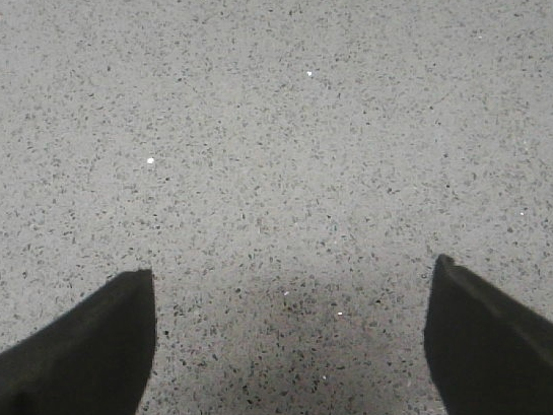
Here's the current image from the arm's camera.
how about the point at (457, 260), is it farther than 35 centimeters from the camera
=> no
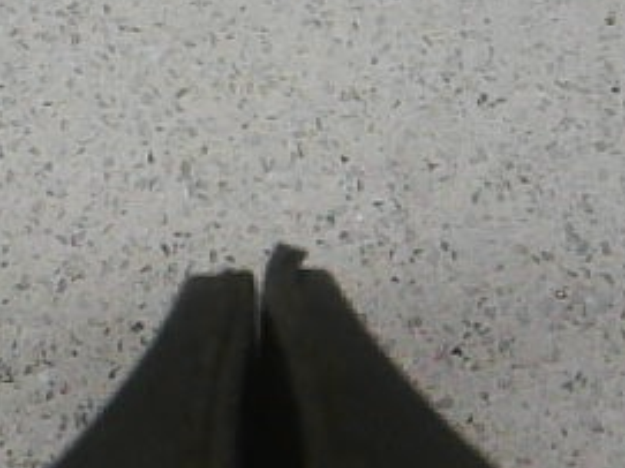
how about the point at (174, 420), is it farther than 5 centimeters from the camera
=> yes
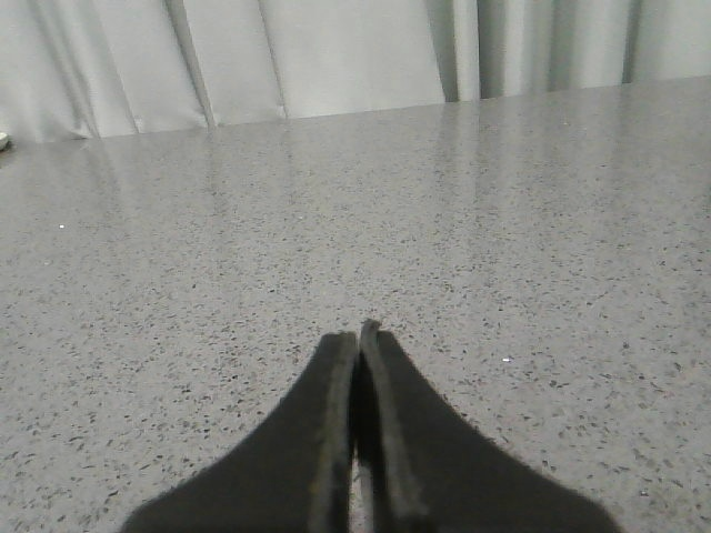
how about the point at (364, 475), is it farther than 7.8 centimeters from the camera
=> yes
